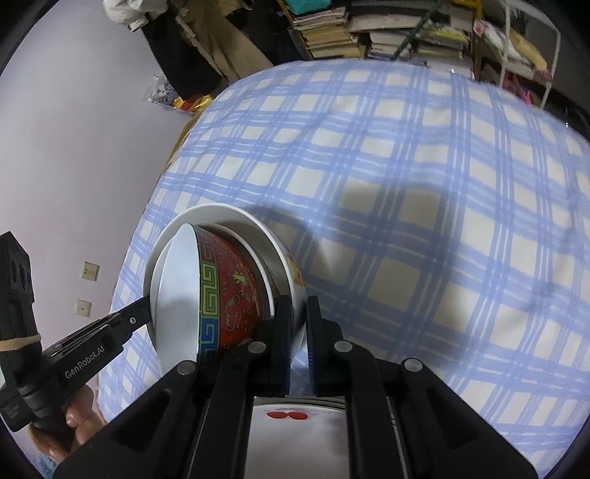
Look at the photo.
Input: What's the range from the camera to the white plate at (295, 434)? [centimeters] Roughly is fine.
Output: 12
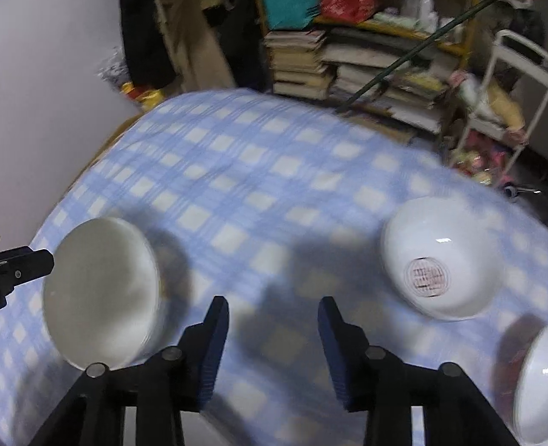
Input: What's the range from the camera to the surface at (148, 98)? [centimeters] Roughly is fine.
Output: 91
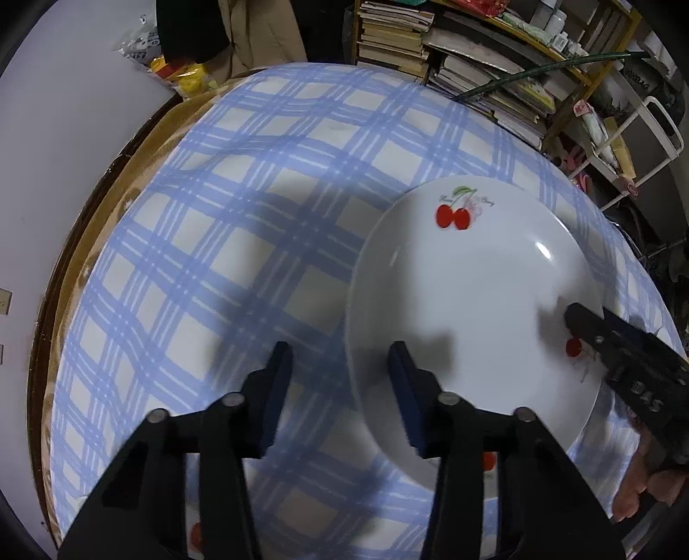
Input: What's the range from the camera to the checked tablecloth at (241, 241)? [centimeters] Roughly is fine.
Output: 14
